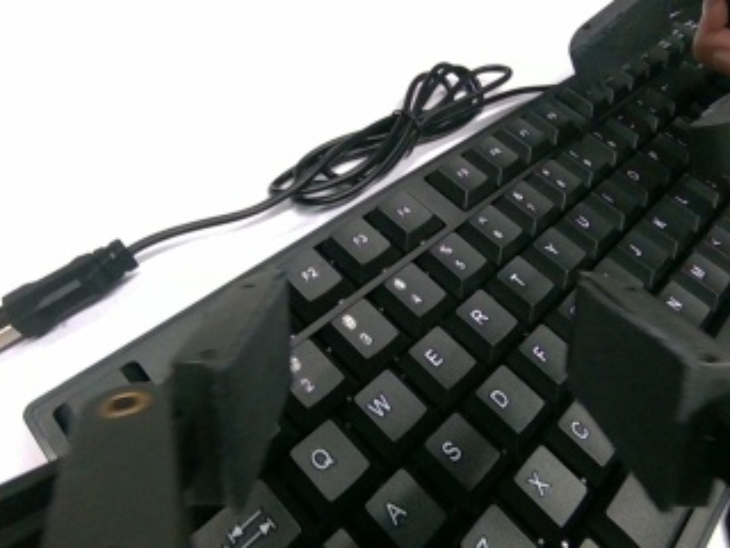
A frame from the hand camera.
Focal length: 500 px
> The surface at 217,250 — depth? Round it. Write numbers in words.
Seventeen centimetres.
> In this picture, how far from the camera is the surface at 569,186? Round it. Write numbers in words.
Seventeen centimetres.
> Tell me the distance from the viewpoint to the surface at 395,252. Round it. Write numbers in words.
Fifteen centimetres.
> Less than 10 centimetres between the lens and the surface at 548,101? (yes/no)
No.
